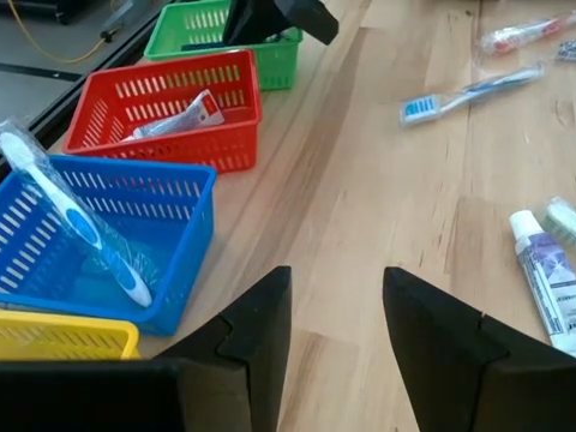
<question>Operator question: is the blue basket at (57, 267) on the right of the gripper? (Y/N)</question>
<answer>N</answer>
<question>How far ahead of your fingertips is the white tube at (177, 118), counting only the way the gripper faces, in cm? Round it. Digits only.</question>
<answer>27</answer>
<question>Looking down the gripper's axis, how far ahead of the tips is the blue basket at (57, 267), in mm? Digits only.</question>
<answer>165</answer>
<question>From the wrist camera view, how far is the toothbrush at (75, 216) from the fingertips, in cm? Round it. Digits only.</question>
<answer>23</answer>
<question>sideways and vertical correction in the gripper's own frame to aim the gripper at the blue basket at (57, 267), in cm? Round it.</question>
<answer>20 left, 8 down</answer>
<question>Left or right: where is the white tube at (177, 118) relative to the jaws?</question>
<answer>left</answer>
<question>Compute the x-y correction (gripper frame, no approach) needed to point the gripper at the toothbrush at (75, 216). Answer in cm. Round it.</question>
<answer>17 left, 3 down</answer>
